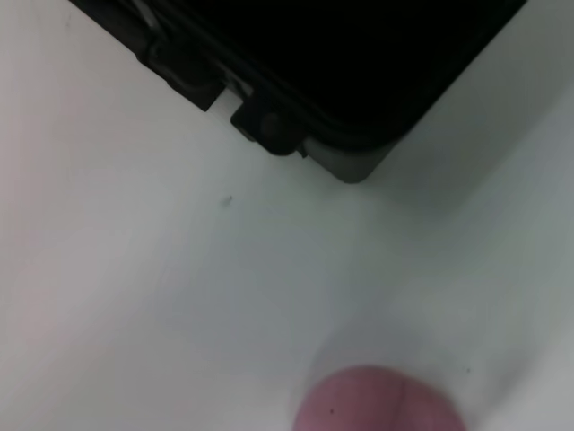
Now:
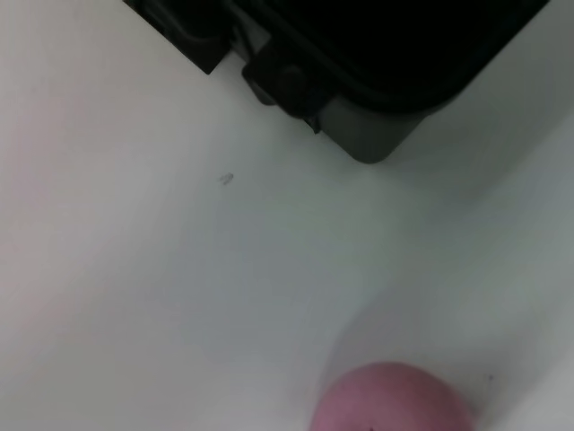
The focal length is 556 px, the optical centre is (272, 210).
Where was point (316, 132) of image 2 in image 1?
[303, 156]
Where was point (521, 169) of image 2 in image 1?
[489, 181]
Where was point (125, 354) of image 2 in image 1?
[142, 362]
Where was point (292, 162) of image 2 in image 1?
[284, 183]
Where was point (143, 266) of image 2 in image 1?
[155, 282]
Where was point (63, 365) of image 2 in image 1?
[87, 374]
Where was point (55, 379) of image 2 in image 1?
[80, 387]
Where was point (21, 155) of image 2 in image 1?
[42, 188]
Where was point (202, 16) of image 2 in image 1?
[197, 69]
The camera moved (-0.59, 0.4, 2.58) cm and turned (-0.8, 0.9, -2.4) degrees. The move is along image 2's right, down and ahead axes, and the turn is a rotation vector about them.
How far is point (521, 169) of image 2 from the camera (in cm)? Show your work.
Match in image 1: (489, 181)
Lens distortion: small
Without the rotation = (489, 181) rotated by (0.8, -0.9, 2.4) degrees = (480, 182)
Parallax in x = 480 − 521 = -41 px
Pixels from centre = 480 − 272 = 208 px
Depth = (focal length × move right − pixels from centre × move ahead) / parallax = (556 × (-0.59) − 208 × 2.58) / (-41) = (-328.04 − 536.64) / (-41) = -864.68 / (-41) = 21.1 cm
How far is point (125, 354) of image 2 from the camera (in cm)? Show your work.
Match in image 1: (142, 362)
Lens distortion: small
Without the rotation = (142, 362) rotated by (0.8, -0.9, 2.4) degrees = (127, 349)
Parallax in y = 349 − 354 = -5 px, too small to triangulate
Depth by eye ≈ 22.5 cm
